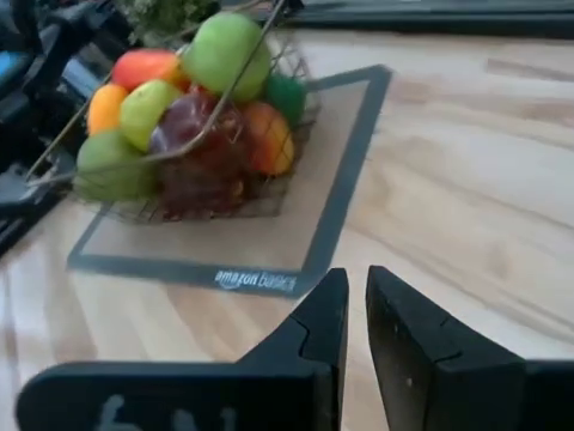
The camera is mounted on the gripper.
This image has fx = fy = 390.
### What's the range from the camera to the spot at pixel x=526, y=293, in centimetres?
21.9 centimetres

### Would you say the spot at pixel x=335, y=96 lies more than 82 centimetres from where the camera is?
no

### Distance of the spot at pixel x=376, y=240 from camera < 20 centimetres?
no

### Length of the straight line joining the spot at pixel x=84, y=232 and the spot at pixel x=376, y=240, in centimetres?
46.4 centimetres

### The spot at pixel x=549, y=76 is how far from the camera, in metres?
0.310 metres

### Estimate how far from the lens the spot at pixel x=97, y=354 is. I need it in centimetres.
39.8 centimetres

